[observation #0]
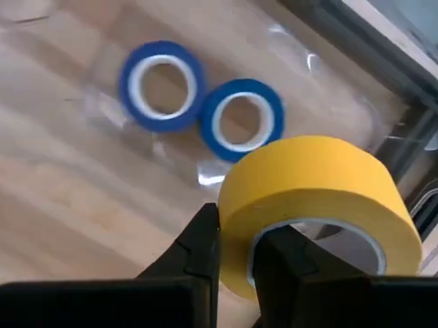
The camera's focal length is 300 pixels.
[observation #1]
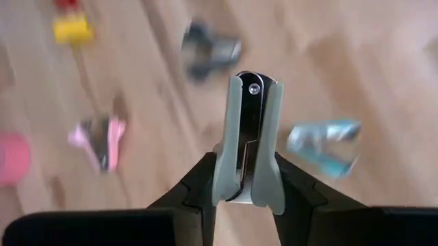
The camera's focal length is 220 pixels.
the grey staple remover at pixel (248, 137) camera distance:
9.3 centimetres
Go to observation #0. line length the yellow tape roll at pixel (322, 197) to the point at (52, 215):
22.9 centimetres
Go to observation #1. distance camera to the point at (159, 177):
22.8 centimetres
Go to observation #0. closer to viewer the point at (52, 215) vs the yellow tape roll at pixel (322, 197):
the yellow tape roll at pixel (322, 197)
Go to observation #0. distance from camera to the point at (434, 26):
25.2 centimetres
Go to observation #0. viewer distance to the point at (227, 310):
27.7 centimetres
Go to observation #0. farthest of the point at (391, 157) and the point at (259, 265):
the point at (391, 157)
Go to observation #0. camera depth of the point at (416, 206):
27.3 centimetres
